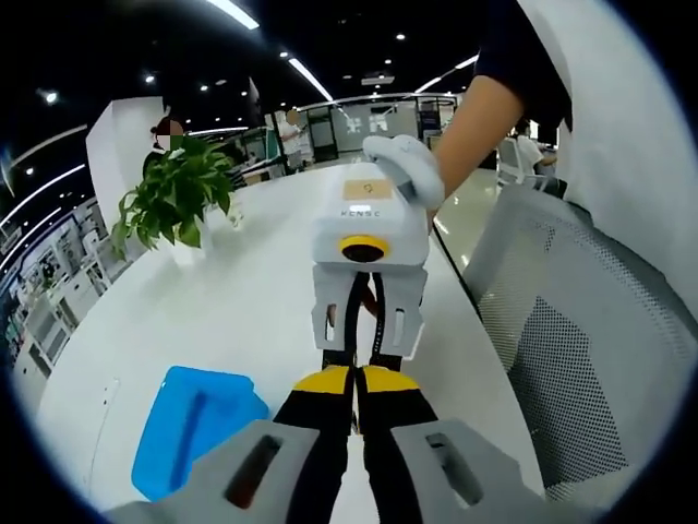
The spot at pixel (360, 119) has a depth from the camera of 501.5 centimeters.
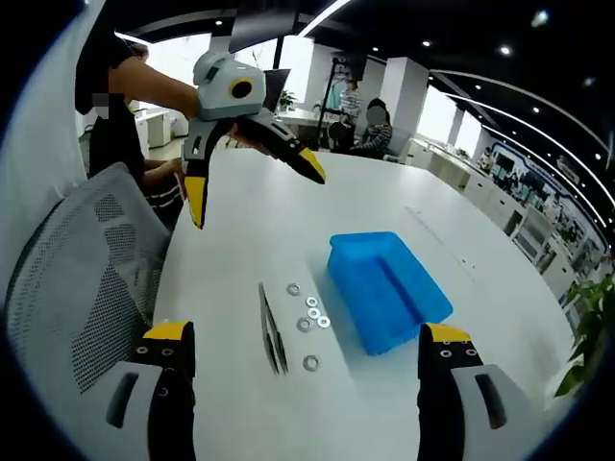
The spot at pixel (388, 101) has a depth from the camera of 342.2 centimeters.
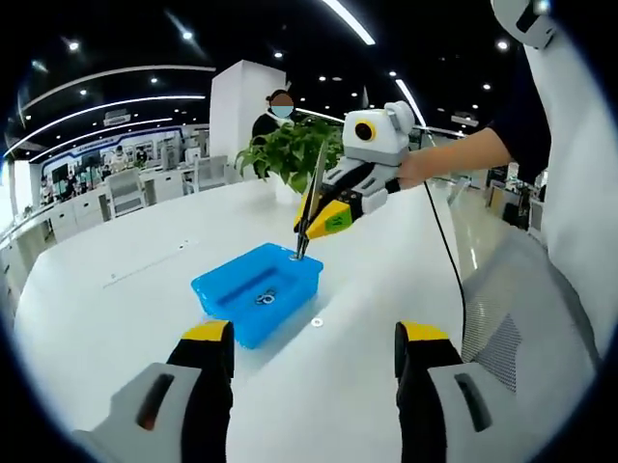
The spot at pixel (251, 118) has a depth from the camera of 290.1 centimeters.
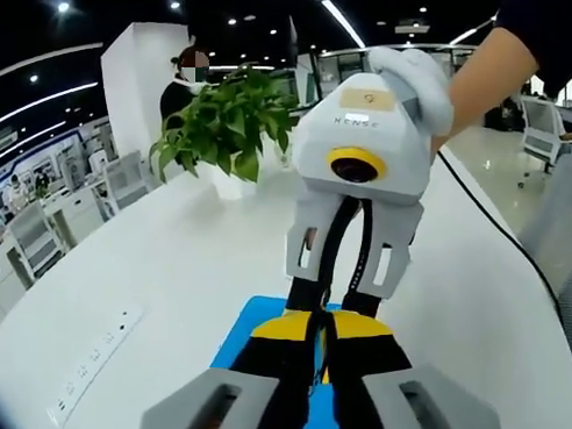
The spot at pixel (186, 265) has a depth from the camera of 42.8 centimeters.
